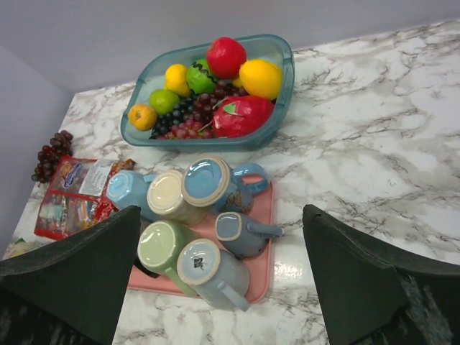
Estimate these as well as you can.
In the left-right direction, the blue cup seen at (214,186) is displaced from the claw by 2 cm left.
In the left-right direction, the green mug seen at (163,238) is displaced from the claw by 10 cm left.
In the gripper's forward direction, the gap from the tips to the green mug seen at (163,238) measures 13 cm.
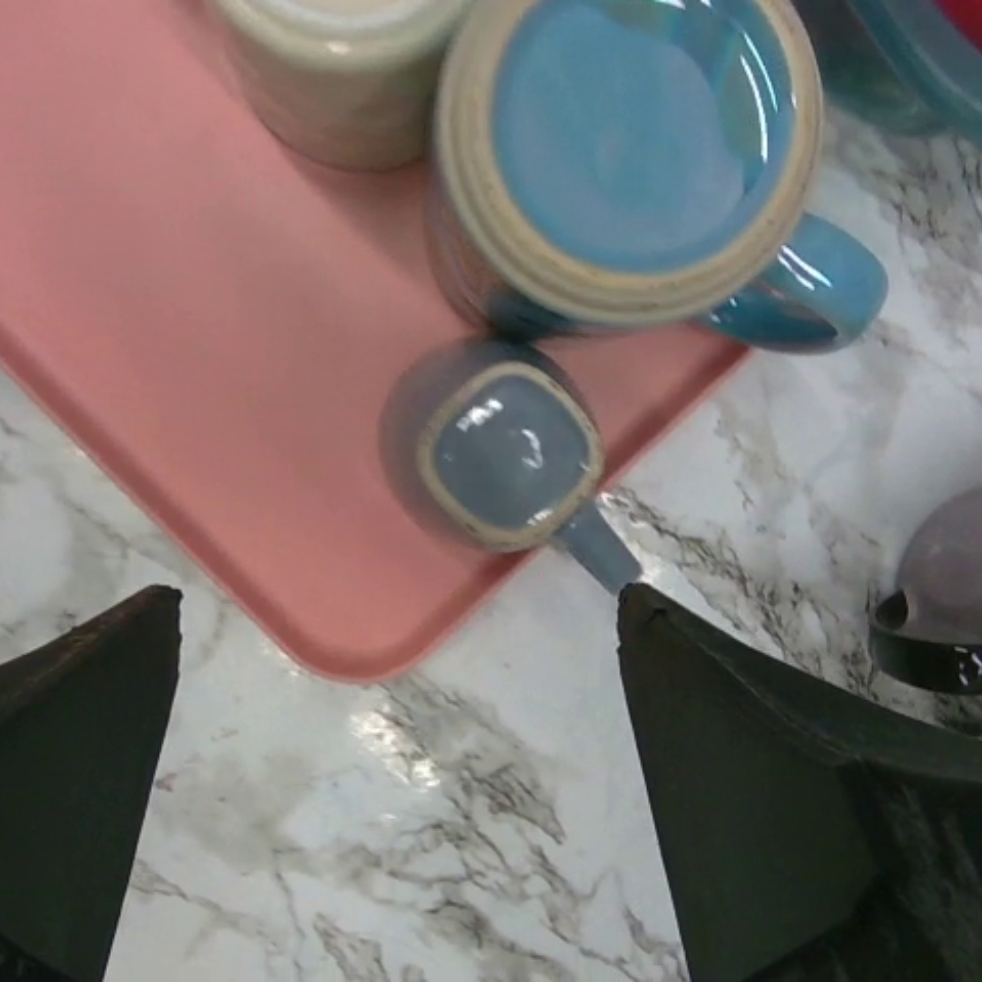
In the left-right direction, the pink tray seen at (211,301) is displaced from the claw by 7 cm left.
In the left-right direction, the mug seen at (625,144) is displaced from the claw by 5 cm right.
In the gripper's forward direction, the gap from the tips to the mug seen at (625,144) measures 8 cm.
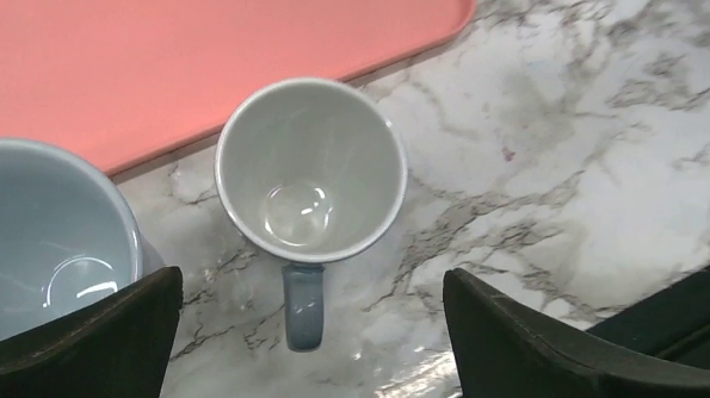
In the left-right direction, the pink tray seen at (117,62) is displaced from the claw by 11 cm left.
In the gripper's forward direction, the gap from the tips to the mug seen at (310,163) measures 9 cm.
